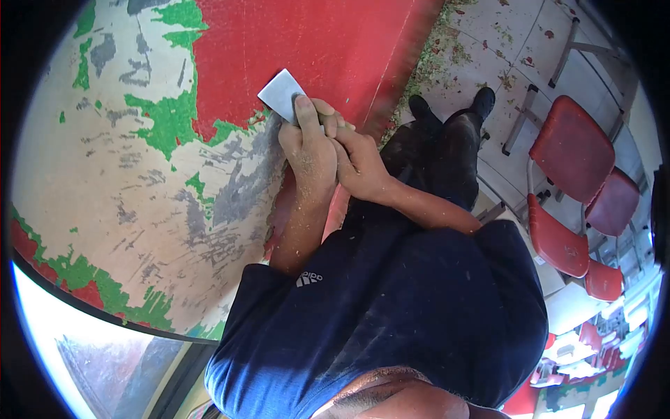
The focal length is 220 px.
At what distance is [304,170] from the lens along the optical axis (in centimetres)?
23.2

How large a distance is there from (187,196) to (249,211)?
139mm

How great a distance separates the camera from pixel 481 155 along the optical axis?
1.064 meters

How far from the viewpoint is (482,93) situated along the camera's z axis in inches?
34.25

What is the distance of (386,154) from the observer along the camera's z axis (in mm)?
650

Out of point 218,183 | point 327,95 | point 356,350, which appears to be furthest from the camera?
point 327,95

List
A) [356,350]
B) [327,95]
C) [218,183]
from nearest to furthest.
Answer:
[356,350], [218,183], [327,95]

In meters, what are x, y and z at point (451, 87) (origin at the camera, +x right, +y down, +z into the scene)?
(0.626, -0.745, 0.934)

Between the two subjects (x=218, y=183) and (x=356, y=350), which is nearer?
(x=356, y=350)

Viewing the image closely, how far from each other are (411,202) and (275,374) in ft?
0.918

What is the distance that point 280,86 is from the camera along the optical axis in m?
0.183

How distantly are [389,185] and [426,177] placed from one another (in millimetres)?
272

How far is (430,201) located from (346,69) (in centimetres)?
26.4

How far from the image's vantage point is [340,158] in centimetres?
25.0

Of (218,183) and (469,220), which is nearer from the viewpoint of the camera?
(218,183)

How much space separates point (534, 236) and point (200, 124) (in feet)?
2.850

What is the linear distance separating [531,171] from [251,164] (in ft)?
3.130

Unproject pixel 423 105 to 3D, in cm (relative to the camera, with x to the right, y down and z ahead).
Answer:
(49.5, -67.4, 108.7)

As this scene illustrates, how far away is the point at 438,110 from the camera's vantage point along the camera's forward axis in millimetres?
1054

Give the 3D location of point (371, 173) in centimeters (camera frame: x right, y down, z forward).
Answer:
(3.7, -5.6, 26.2)

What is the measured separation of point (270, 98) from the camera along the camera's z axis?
0.609 feet

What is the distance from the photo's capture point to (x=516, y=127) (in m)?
0.852
